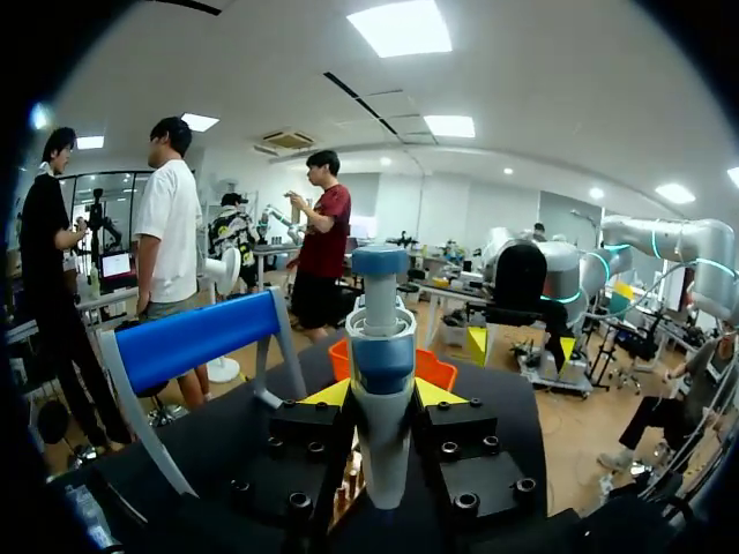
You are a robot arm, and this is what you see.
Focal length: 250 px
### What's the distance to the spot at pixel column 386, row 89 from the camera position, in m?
Approximately 1.89m.

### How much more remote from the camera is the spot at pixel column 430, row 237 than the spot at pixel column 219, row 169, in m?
Approximately 1.67m.

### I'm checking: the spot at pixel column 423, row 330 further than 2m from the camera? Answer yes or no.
Yes.

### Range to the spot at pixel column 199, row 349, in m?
Approximately 0.24m.

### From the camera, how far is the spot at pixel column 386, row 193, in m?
Approximately 5.45m.

